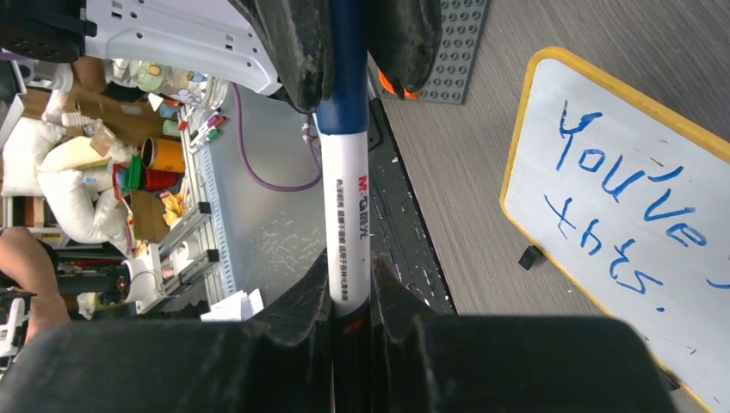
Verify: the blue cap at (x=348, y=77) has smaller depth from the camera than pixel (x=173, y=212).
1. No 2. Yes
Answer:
2
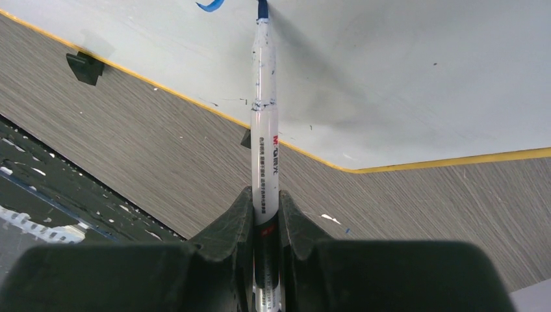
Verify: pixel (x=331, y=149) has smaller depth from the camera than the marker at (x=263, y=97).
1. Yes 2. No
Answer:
2
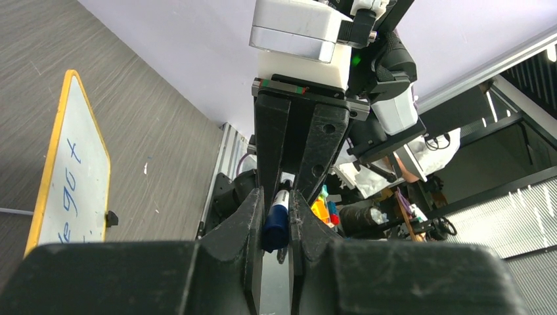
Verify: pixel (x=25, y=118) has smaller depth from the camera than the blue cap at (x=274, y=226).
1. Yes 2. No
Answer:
2
